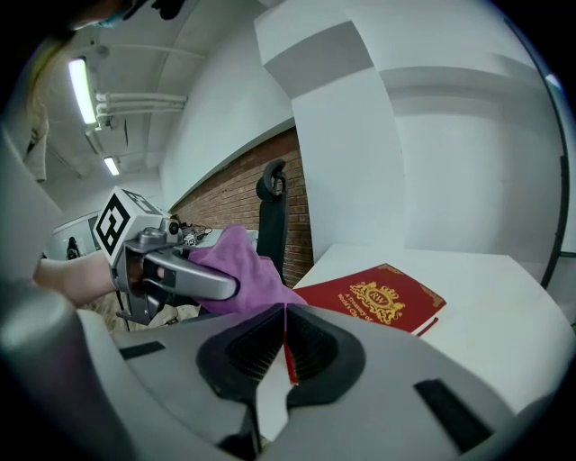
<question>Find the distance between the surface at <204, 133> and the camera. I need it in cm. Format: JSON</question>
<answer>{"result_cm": 107.6}</answer>
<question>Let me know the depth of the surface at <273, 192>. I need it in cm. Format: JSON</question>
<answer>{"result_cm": 48.9}</answer>
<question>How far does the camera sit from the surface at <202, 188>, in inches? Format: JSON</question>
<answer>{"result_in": 66.3}</answer>
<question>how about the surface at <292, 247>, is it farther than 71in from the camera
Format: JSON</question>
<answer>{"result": false}</answer>
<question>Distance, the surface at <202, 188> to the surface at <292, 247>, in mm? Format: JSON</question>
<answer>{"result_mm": 1592}</answer>
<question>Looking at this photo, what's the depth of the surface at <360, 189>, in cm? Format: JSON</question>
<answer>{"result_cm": 47.0}</answer>
